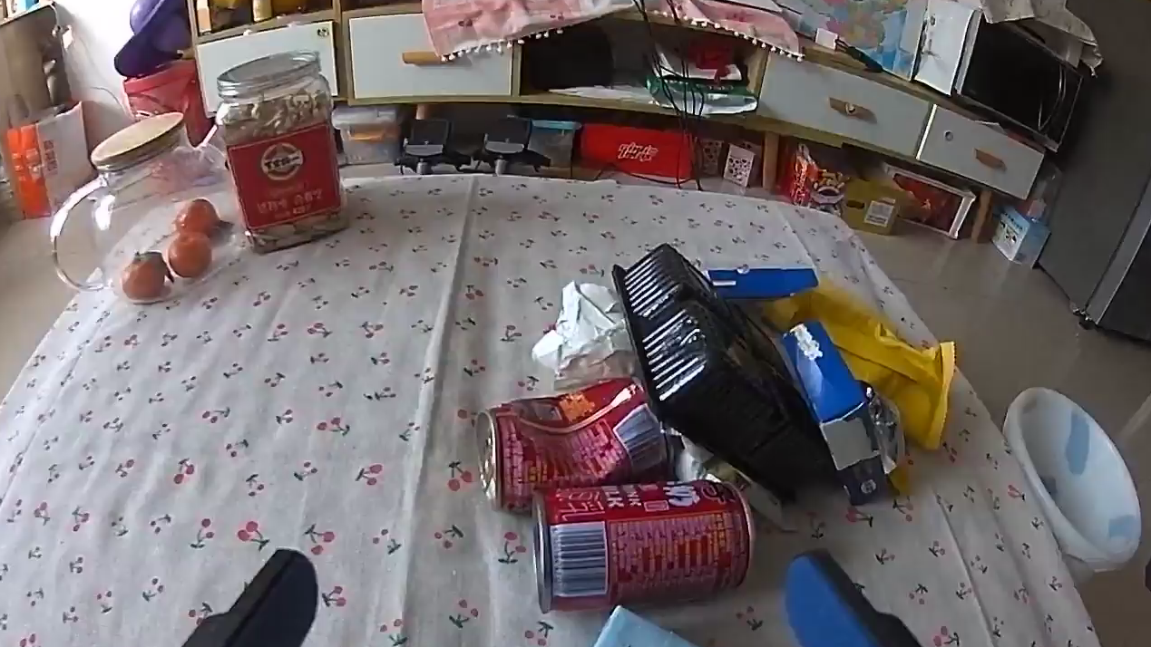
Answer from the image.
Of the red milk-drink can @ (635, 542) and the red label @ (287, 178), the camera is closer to the red milk-drink can.
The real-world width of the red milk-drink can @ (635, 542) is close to 4.7cm.
